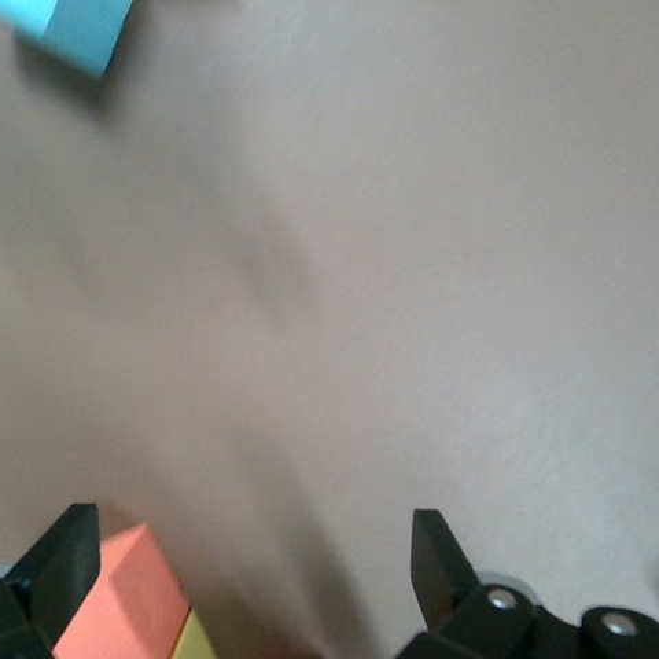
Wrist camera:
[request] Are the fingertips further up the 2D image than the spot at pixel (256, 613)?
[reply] yes
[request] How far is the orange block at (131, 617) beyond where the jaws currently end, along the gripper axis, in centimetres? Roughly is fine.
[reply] 11
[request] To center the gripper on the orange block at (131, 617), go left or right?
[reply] left
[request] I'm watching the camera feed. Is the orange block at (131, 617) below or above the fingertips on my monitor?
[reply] below
